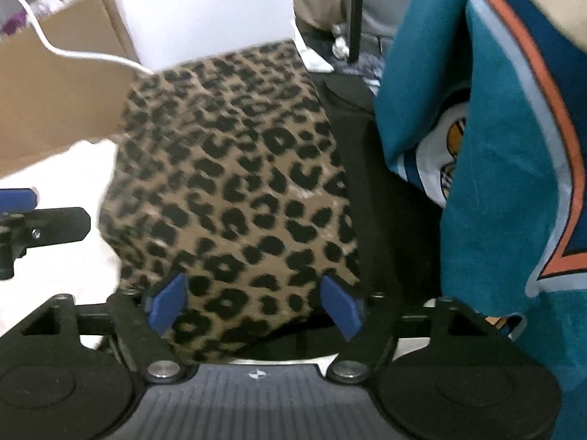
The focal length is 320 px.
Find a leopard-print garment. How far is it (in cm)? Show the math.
Pixel: (228, 185)
Edges: (111, 245), (340, 162)
Span in the image = sqrt((340 - 111)**2 + (245 - 162)**2) = 244 px
True span ~ 21.1 cm
Distance from the camera = focal length * true span / span in the image = 320 * 21.1 / 244 = 27.7 cm
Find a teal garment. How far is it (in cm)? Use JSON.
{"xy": [488, 99], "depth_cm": 12.4}
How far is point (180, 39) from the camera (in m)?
0.35
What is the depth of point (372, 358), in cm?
6.1
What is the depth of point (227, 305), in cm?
21.5
